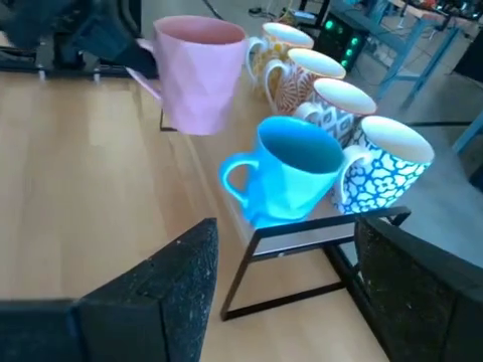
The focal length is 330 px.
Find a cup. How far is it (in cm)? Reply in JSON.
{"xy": [308, 65], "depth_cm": 43.7}
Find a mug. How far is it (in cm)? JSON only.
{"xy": [395, 152], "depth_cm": 32.7}
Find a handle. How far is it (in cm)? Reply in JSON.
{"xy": [242, 159], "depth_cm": 29.1}
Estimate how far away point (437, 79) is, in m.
4.111
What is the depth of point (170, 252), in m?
0.080
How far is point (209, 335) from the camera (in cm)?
39.9
